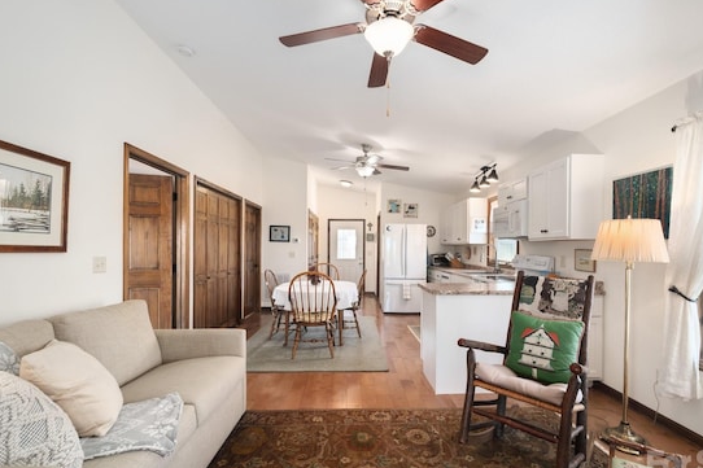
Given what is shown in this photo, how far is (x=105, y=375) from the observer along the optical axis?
4.90 ft

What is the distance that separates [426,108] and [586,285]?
2038mm

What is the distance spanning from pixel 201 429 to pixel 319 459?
2.22ft

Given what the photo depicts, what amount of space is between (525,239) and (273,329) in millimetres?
3462

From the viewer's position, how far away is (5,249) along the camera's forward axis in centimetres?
167

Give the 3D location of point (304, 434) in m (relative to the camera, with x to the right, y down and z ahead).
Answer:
(-0.30, 1.32, 2.06)

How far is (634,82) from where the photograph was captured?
224 centimetres

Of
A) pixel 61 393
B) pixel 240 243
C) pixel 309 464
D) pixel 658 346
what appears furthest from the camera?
pixel 240 243

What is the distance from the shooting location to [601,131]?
9.42ft

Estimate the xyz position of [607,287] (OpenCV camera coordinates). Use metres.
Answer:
(2.23, 0.47, 2.69)

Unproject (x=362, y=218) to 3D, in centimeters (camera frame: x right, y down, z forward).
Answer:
(31, -38, 833)

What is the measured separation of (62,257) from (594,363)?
4097 mm

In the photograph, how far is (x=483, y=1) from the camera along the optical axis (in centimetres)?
180

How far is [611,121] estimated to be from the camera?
2754 mm

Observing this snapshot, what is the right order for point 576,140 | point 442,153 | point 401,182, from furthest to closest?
point 401,182, point 442,153, point 576,140

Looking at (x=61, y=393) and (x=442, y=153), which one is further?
(x=442, y=153)

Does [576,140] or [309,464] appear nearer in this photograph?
[309,464]

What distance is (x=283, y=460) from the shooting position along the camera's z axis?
5.95 ft

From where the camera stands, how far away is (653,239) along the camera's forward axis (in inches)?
74.8

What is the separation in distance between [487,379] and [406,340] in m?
2.42

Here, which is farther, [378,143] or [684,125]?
[378,143]

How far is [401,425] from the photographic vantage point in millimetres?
2146

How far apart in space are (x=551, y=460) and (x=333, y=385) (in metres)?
1.69
